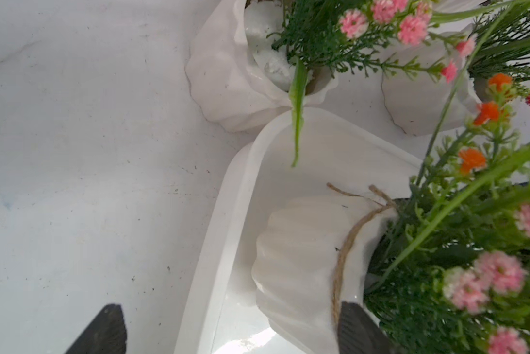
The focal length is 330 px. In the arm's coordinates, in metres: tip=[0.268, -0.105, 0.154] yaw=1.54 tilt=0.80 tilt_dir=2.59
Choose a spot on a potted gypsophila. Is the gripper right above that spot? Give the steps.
Potted gypsophila: pixel (502, 314)
Where the gripper would land: (127, 255)
Error right in the image ≈ 0.097 m
Error up in the image ≈ -0.005 m
Image right, in the arm's axes = (cos(yaw), sin(yaw)) = (cos(1.54), sin(1.54)) = (0.031, 1.000)
Image up, in the arm's axes = (-sin(yaw), cos(yaw)) = (-1.000, 0.031)
Move = error right × image right + error up × image up = 0.097 × (0.031, 1.000) + (-0.005) × (-1.000, 0.031) = (0.008, 0.097) m
Goal = tip + move = (0.268, -0.105) + (0.008, 0.097) = (0.276, -0.008) m
Length of the move = √(0.008² + 0.097²) = 0.097 m
Lined up (within 0.02 m)? 0.097 ≥ 0.02, so no
